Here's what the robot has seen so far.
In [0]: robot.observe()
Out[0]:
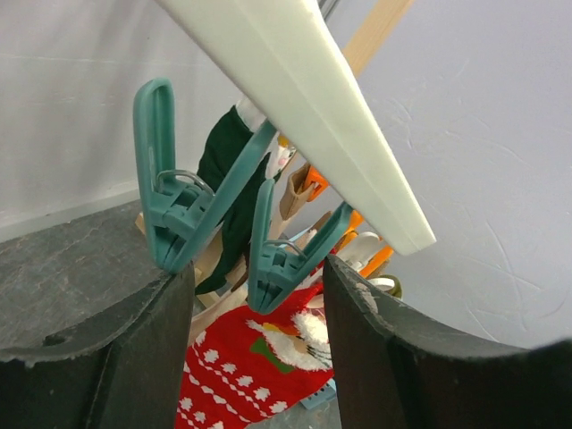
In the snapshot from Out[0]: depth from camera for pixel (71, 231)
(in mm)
about 523 mm
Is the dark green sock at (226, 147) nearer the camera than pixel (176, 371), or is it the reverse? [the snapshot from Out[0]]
pixel (176, 371)
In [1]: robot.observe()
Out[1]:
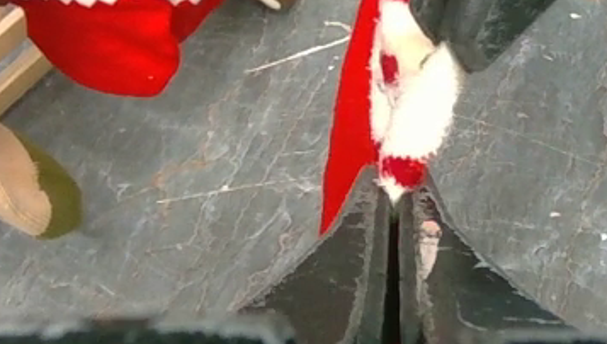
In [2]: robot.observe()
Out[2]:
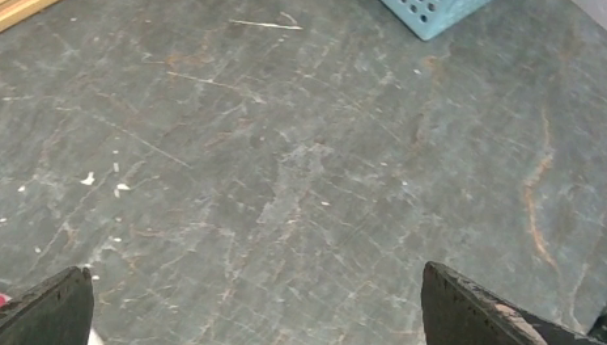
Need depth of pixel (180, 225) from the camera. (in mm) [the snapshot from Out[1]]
about 386 mm
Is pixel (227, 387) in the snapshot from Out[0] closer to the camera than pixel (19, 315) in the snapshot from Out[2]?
nope
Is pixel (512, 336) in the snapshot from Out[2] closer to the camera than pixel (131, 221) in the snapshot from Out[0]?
yep
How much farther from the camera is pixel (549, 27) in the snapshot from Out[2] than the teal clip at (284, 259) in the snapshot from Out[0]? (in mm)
528 mm
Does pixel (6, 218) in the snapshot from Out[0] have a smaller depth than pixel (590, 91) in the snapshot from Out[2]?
yep
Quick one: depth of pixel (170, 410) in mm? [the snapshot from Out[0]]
about 105 mm
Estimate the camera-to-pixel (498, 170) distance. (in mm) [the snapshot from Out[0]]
about 621 mm
